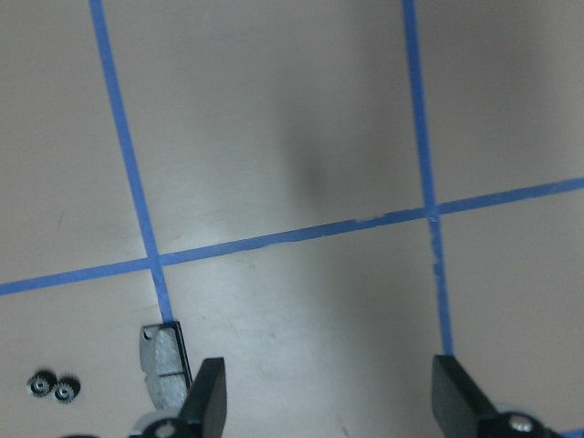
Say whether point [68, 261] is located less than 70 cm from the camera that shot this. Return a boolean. true
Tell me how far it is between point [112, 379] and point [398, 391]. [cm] Roughly 26.9 cm.
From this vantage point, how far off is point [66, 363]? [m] 0.394 m, roughly.
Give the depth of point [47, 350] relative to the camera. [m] Maybe 0.391 m.
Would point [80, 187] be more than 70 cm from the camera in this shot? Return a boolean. false
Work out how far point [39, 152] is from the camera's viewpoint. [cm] Close to 35.8 cm.
